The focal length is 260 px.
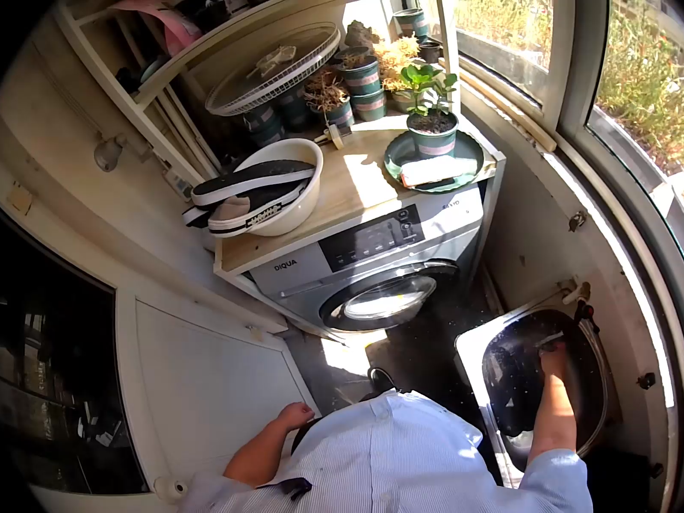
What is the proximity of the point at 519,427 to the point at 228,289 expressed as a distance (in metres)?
1.182

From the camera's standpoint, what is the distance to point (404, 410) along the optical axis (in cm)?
33.8

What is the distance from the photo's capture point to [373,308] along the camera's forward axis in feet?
3.251

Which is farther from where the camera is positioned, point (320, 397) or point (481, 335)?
point (320, 397)

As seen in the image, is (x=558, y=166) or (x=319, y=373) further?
(x=319, y=373)

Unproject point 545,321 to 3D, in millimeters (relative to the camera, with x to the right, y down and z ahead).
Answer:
(534, 170, 528)

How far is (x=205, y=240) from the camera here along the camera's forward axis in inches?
36.16

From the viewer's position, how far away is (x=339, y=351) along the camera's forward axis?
1.394m

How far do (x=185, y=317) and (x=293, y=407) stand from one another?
20.63 inches

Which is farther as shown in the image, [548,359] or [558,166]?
[548,359]

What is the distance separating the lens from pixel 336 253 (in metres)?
0.611

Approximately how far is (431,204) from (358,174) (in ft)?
0.575

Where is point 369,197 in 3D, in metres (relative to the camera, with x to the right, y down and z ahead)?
(0.054, -0.118, 0.515)

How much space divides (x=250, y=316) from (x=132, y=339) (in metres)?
0.693

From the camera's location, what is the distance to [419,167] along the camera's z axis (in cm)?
47.5

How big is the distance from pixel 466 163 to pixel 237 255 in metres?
0.529

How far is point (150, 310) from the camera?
65.4 cm

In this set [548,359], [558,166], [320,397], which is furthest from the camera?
[320,397]

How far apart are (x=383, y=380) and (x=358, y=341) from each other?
248 mm

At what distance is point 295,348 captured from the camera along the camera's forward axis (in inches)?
57.26

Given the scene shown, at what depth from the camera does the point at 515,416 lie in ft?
1.585

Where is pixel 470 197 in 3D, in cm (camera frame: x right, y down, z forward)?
(29.9, -14.0, 55.4)

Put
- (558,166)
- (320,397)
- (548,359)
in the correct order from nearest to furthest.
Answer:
(558,166) < (548,359) < (320,397)
